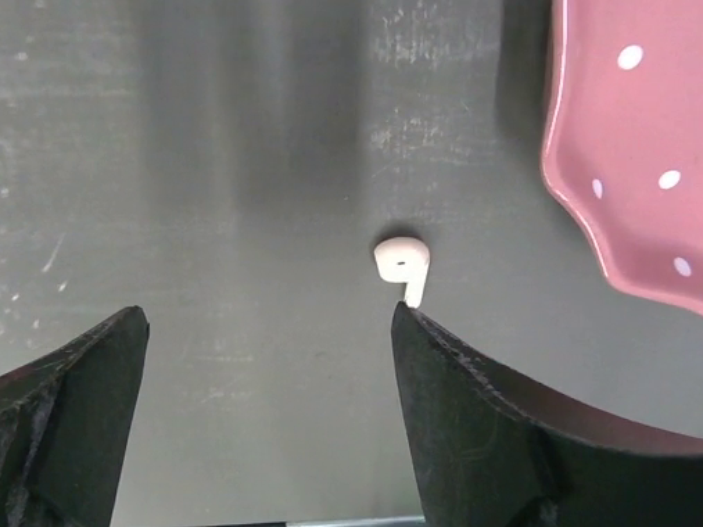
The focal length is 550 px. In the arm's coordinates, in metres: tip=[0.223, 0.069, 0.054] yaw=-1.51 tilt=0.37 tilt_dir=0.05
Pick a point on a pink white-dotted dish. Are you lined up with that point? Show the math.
Pink white-dotted dish: at (635, 137)
Going straight down, the gripper lands at: (270, 241)
Gap right in the picture ≈ 0.107 m
Gap up in the picture ≈ 0.042 m
Picture right, in the arm's axes = (cos(yaw), sin(yaw)) = (cos(-1.51), sin(-1.51)) = (0.061, -0.998)
Picture up, in the arm's axes = (-sin(yaw), cos(yaw)) = (0.998, 0.061)
Move = gap right × picture right + gap up × picture up = 0.107 × (0.061, -0.998) + 0.042 × (0.998, 0.061) = (0.048, -0.104) m
New position = tip + move = (0.223, 0.069) + (0.048, -0.104) = (0.271, -0.035) m
Distance to move = √(0.048² + (-0.104)²) = 0.115 m
Lined up (within 0.02 m)? 0.115 ≥ 0.02, so no
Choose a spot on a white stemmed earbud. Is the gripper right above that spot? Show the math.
White stemmed earbud: at (401, 258)
Going straight down, the gripper lands at: (270, 241)
Gap right in the picture ≈ 0.043 m
Gap up in the picture ≈ -0.002 m
Picture right, in the arm's axes = (cos(yaw), sin(yaw)) = (cos(-1.51), sin(-1.51)) = (0.061, -0.998)
Picture up, in the arm's axes = (-sin(yaw), cos(yaw)) = (0.998, 0.061)
Move = gap right × picture right + gap up × picture up = 0.043 × (0.061, -0.998) + (-0.002) × (0.998, 0.061) = (0.001, -0.043) m
New position = tip + move = (0.223, 0.069) + (0.001, -0.043) = (0.224, 0.026) m
Distance to move = √(0.001² + (-0.043)²) = 0.043 m
Lined up (within 0.02 m)? 0.043 ≥ 0.02, so no
